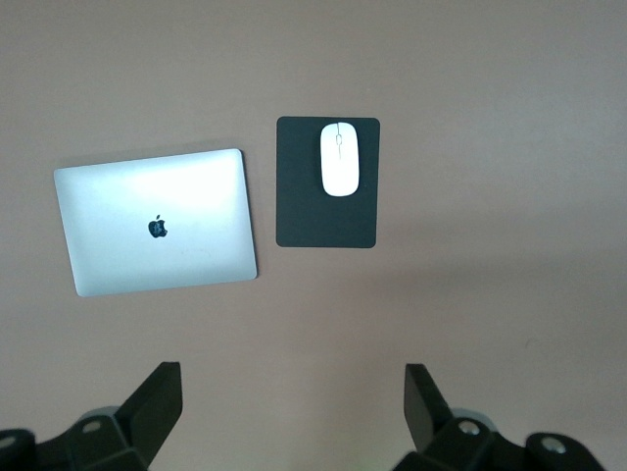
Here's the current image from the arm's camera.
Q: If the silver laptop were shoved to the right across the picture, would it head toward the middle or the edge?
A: The middle
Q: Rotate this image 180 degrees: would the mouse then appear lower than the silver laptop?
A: Yes
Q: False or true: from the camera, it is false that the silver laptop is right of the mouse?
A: True
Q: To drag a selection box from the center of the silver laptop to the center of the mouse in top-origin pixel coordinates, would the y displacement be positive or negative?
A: Negative
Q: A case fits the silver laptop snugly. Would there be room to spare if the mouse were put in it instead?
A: Yes
